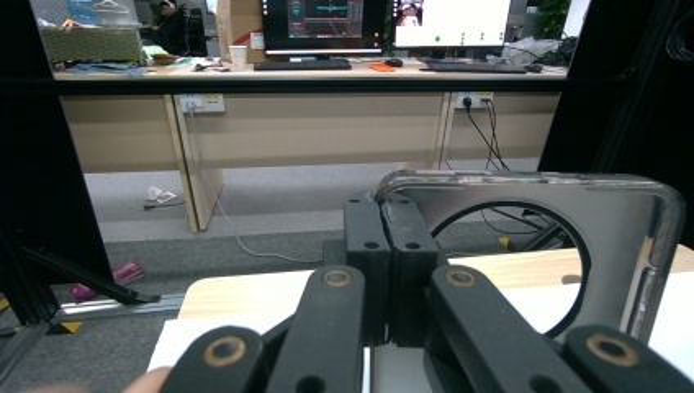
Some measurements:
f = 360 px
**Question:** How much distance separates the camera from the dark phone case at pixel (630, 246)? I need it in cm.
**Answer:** Looks like 13.1 centimeters.

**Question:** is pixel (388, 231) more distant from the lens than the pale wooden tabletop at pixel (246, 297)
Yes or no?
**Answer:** no

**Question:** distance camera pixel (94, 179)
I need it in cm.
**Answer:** It's about 226.4 centimeters away.

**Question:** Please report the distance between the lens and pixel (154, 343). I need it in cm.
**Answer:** Somewhere near 115.9 centimeters.

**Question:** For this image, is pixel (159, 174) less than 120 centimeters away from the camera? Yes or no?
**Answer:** no

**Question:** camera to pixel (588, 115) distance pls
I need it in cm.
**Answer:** 128.5 centimeters from the camera.

